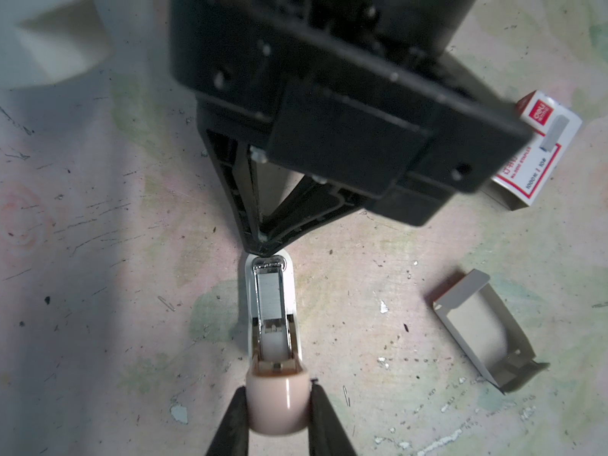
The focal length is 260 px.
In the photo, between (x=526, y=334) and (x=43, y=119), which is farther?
(x=526, y=334)

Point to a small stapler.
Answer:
(272, 300)

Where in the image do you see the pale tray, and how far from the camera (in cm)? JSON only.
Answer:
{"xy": [483, 328], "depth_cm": 16.4}

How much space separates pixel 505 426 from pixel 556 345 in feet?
0.18

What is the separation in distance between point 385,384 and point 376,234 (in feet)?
0.28

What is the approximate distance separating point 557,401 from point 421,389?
8.6 centimetres

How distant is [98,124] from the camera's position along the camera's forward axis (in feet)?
0.47

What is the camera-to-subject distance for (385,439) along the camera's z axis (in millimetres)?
156

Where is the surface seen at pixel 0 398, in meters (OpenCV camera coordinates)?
(-0.185, 0.096, 0.129)

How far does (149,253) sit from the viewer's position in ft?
0.47

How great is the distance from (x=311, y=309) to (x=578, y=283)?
0.537 ft

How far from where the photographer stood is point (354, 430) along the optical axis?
154mm

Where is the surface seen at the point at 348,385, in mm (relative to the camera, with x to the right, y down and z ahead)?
(27, 91, 154)

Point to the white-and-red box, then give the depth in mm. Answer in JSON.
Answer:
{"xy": [538, 154], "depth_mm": 157}

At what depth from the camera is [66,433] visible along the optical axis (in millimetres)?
133

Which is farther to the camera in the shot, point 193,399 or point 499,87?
point 499,87

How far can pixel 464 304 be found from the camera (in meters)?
0.16

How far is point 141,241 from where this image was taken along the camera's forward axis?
5.60 inches

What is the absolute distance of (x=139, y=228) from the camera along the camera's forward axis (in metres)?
0.14
